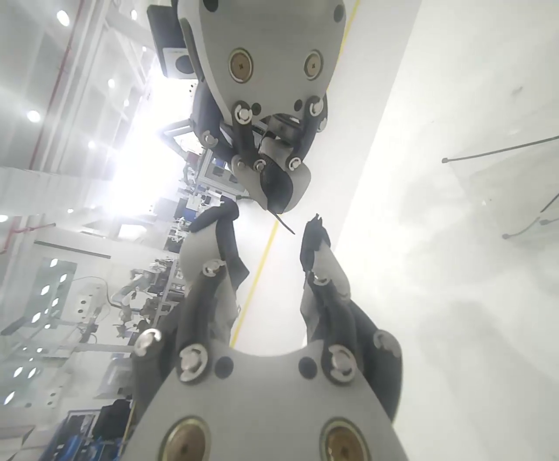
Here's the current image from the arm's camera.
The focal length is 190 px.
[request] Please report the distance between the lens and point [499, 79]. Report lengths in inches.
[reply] 9.2
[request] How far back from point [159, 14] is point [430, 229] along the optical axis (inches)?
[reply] 4.5
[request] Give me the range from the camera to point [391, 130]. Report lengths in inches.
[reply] 13.9
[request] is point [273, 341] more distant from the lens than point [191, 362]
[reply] Yes
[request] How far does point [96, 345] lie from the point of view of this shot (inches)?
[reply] 124.9
